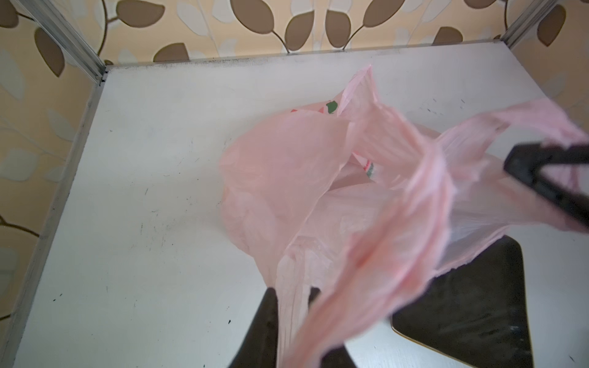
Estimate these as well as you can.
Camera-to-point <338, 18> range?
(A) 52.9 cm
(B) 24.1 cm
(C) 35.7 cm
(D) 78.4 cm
A
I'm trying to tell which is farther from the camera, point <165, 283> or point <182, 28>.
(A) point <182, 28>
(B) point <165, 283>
A
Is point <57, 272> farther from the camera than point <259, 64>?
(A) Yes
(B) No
B
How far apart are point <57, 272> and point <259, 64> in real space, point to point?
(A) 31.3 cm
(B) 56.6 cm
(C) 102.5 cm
B
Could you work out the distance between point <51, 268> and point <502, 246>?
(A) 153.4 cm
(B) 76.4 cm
B
